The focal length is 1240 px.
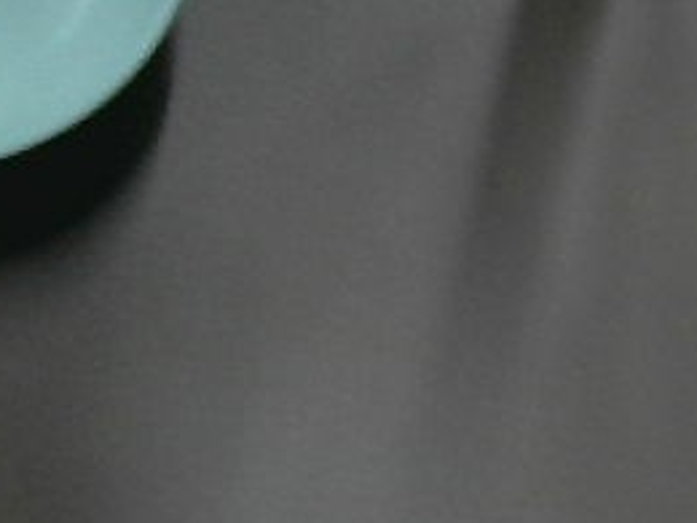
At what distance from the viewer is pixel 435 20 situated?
36.3 cm

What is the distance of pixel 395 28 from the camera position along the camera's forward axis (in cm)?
36.2

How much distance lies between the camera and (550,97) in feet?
1.194

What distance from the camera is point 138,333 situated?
0.356 metres

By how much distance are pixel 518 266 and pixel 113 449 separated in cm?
12.6

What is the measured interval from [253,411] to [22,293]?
0.233 feet

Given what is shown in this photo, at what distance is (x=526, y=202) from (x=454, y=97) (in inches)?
1.47

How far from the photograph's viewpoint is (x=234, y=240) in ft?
1.174

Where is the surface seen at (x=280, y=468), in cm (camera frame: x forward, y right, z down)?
(35.7, -1.9, 5.9)

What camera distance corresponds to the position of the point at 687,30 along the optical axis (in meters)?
0.367

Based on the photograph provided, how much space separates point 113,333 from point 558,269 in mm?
129

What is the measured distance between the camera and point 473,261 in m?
0.361

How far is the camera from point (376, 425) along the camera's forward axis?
1.177 feet

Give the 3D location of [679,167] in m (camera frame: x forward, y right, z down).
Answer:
(0.366, 0.099, -0.028)

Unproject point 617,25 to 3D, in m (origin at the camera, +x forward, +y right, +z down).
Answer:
(0.366, 0.080, -0.071)

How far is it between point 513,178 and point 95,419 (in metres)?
0.137

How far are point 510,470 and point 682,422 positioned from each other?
0.054 meters

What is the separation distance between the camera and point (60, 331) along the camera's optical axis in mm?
355
